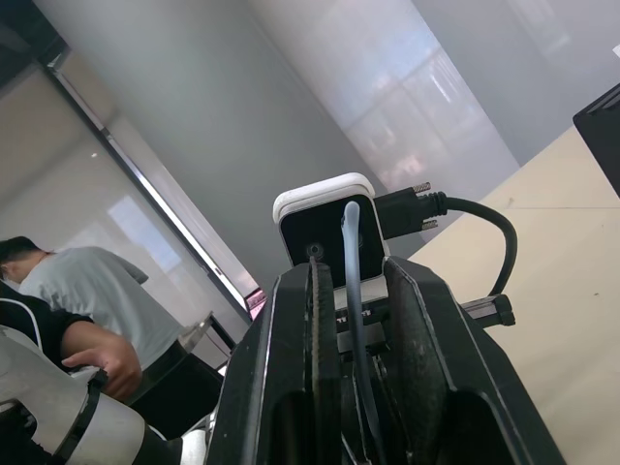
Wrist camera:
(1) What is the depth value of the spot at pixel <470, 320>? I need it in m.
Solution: 0.068 metres.
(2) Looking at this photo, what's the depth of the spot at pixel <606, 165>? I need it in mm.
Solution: 169 millimetres.
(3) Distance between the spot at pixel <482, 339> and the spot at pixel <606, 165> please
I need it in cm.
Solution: 15.5 centimetres.
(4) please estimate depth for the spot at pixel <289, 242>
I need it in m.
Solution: 0.160 metres.
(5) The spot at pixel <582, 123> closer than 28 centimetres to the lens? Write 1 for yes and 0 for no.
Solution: 1
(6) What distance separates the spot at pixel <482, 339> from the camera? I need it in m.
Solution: 0.064 metres.
